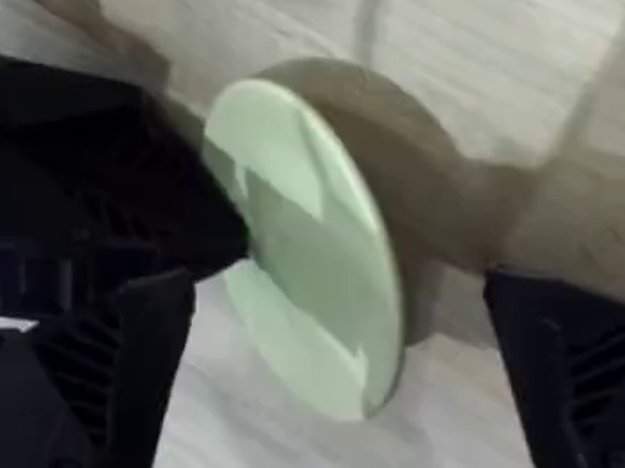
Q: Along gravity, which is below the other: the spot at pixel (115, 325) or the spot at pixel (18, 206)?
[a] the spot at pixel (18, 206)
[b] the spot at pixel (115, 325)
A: a
